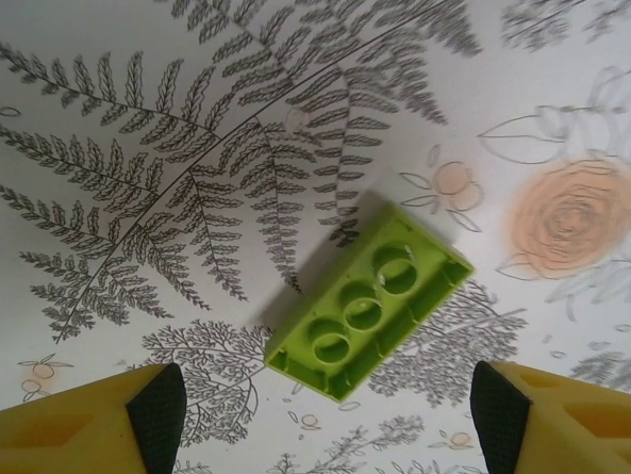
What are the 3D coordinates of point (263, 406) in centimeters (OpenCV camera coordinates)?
(-2.0, 6.4, 15.7)

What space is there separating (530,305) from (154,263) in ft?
0.415

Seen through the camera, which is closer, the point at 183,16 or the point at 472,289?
the point at 183,16

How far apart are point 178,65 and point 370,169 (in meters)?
0.058

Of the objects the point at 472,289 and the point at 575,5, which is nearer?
the point at 575,5

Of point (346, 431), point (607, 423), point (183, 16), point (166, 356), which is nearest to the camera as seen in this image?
point (607, 423)

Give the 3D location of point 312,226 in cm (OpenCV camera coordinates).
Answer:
(-0.1, -0.3, 12.6)

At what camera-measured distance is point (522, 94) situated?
0.112 m

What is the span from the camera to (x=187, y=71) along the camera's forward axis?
105 mm

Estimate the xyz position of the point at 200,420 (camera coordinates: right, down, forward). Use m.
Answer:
(-0.044, 0.070, 0.159)

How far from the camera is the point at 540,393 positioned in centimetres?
7.2

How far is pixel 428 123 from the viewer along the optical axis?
4.49 inches

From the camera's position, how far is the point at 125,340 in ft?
0.461

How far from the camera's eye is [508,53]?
0.107m

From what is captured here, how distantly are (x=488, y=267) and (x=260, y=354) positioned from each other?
0.083m

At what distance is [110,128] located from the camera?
11.0cm

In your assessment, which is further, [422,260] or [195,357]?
[195,357]

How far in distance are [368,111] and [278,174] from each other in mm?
30

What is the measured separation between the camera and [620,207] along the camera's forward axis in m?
0.128

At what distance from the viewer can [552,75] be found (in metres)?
0.110

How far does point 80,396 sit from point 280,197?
6.9 cm

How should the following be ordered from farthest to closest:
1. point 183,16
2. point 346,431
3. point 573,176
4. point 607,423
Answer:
point 346,431
point 573,176
point 183,16
point 607,423

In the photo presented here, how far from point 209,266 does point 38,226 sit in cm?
5.0
